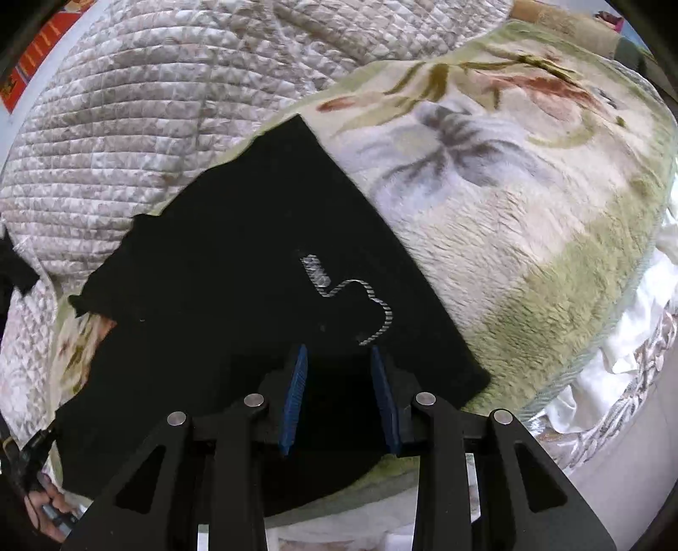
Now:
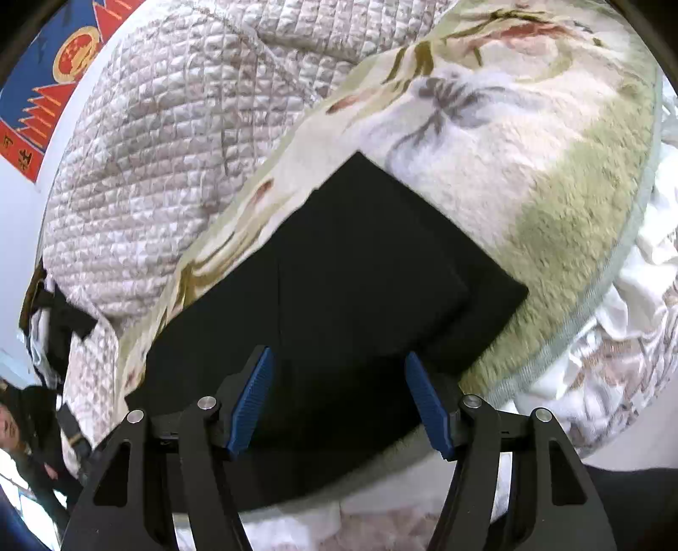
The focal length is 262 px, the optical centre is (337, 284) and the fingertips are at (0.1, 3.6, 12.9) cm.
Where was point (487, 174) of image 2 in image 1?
[480, 247]
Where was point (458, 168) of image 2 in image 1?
[451, 228]
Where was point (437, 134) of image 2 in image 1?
[435, 177]
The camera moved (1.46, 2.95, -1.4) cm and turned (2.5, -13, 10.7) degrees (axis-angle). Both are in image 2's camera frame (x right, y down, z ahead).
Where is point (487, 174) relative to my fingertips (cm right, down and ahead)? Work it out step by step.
Same point in image 1: (480, 247)
Lens distortion: too large to triangulate
Depth by eye ~ 11.9 cm
Right of the camera ~ 8.3 cm
Down from the camera ~ -6.1 cm
Offset = (right, down, depth) - fingertips = (8.3, -6.1, 11.9) - (0.1, 3.6, 12.9) = (8.2, -9.7, -1.0) cm
Between the fingers? no
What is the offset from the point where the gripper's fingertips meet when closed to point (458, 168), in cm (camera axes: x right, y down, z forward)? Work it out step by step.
Same point in image 1: (451, 228)
Lens distortion: too large to triangulate
Depth by eye ~ 13.6 cm
Right of the camera ~ 7.4 cm
Down from the camera ~ -7.1 cm
Offset = (right, down, depth) - fingertips = (7.4, -7.1, 13.6) - (0.1, 3.6, 12.9) = (7.3, -10.7, 0.7) cm
Between the fingers? no
